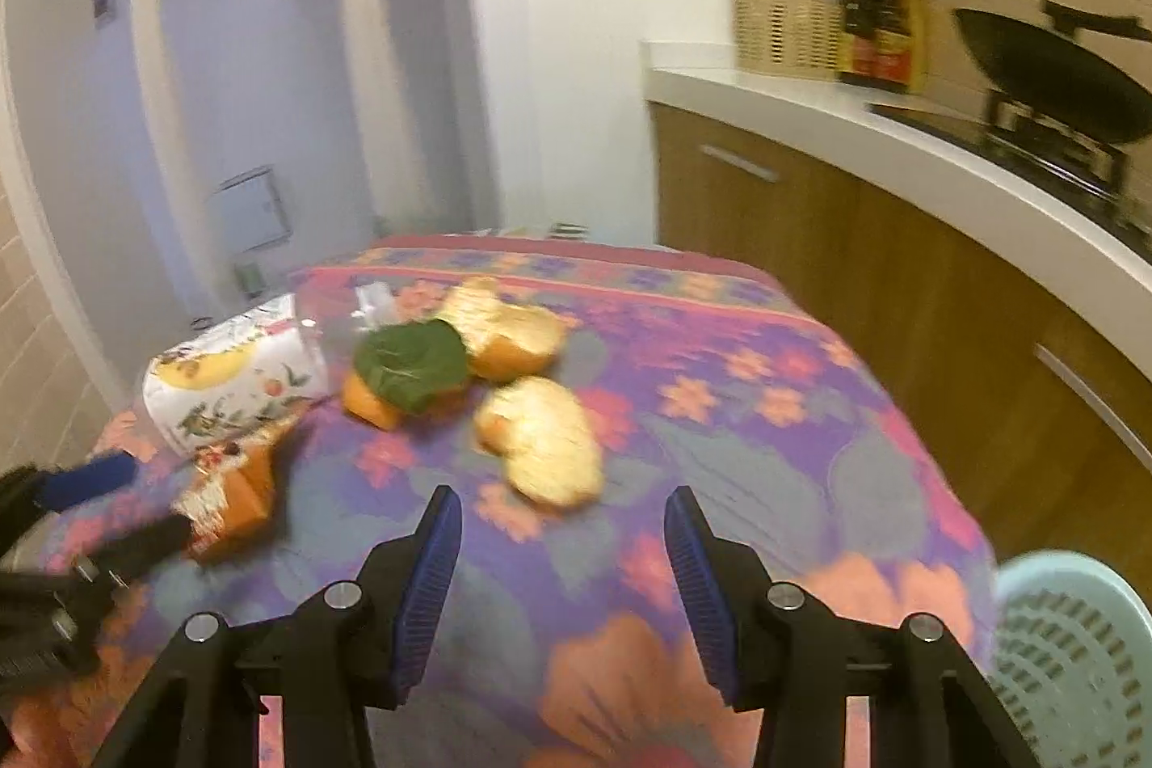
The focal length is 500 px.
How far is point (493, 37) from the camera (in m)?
0.53
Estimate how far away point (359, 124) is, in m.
0.80
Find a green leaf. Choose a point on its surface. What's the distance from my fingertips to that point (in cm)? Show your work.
Where the fingertips would meet: pixel (571, 518), depth ≈ 12.9 cm
Green leaf: pixel (409, 364), depth ≈ 23.5 cm
Forward = object depth − fingertip depth = 23.5 − 12.9 = 10.6 cm
Right of the fingertips ≈ -7.9 cm
Down from the fingertips ≈ -4.5 cm
Straight-line distance = √(forward² + right² + down²) = √(10.6² + (-7.9)² + (-4.5)²) = 14.0 cm
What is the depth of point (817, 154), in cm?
40.5
